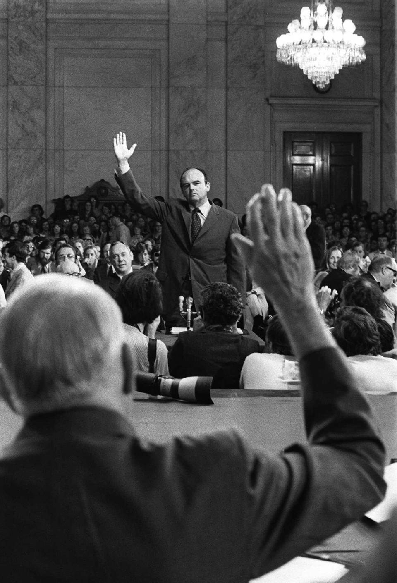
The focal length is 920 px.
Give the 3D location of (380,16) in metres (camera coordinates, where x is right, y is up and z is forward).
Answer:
(3.84, 5.80, 19.45)

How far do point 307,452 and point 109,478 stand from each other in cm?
27

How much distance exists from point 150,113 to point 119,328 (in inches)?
715

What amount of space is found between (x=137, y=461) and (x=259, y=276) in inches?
12.7

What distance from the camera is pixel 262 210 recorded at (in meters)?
1.24

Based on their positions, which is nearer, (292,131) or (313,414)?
(313,414)

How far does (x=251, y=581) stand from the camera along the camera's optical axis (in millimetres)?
1593

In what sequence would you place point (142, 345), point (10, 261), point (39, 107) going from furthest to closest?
point (39, 107) → point (10, 261) → point (142, 345)

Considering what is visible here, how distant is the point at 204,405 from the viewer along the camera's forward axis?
2791mm

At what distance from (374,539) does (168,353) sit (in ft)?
9.05

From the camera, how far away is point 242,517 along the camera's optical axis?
1.14 meters

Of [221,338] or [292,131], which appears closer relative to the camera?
[221,338]

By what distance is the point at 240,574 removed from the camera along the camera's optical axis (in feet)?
3.84

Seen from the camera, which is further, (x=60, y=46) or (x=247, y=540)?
(x=60, y=46)

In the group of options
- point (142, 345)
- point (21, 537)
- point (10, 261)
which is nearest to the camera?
point (21, 537)

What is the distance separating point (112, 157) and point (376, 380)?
52.2 feet

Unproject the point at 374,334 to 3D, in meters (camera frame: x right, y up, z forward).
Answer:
(0.74, -0.18, 3.91)

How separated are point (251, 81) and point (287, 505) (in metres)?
18.3

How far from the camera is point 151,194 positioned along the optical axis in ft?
62.4

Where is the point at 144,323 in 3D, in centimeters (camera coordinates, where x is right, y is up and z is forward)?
(-26, -15, 450)

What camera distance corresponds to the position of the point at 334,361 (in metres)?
1.26

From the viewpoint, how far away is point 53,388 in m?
1.12

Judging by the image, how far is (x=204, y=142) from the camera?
18.8m
